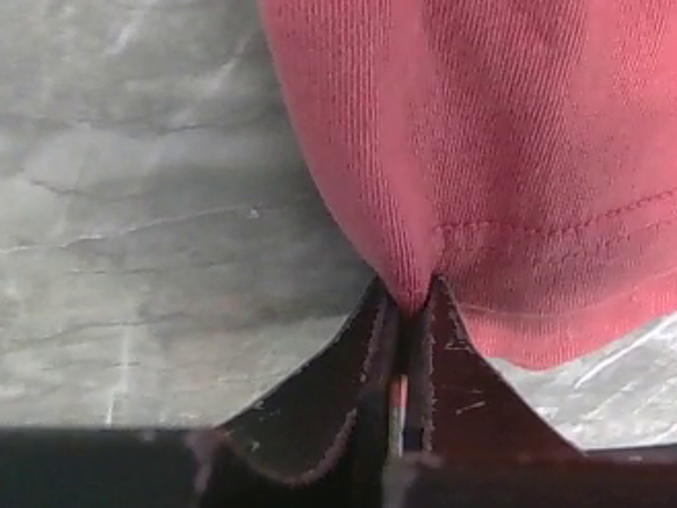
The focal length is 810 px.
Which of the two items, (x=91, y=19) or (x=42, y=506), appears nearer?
(x=42, y=506)

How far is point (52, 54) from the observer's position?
0.350 ft

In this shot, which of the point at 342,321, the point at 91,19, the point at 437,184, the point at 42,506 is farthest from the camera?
the point at 342,321

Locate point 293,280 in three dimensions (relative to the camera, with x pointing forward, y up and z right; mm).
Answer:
(145, -5, -8)

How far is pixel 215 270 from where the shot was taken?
140mm

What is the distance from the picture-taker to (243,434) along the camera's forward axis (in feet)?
0.260

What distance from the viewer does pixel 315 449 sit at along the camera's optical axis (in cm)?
7.4

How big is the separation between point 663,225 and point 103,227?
3.88 inches

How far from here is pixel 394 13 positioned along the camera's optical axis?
0.352 feet

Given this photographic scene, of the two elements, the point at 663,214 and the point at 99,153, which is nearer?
the point at 99,153

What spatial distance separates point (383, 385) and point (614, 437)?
0.450ft

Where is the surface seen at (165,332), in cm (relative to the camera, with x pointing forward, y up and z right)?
(14.9, -1.4, -3.0)

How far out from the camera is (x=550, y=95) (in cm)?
12.2

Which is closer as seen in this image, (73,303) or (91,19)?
(91,19)

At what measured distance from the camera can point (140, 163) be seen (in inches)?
4.79

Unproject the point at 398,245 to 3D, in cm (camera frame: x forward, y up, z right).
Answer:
(13.2, 0.1, 1.0)

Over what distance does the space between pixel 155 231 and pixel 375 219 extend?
35 millimetres

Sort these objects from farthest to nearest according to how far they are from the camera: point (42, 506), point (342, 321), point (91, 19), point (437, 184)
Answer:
1. point (342, 321)
2. point (437, 184)
3. point (91, 19)
4. point (42, 506)

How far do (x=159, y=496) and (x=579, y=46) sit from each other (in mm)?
102

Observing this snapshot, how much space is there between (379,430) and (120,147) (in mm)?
62

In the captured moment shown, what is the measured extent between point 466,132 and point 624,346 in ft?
0.266

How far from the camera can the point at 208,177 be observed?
0.411 feet

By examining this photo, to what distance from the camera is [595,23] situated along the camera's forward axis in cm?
11.4
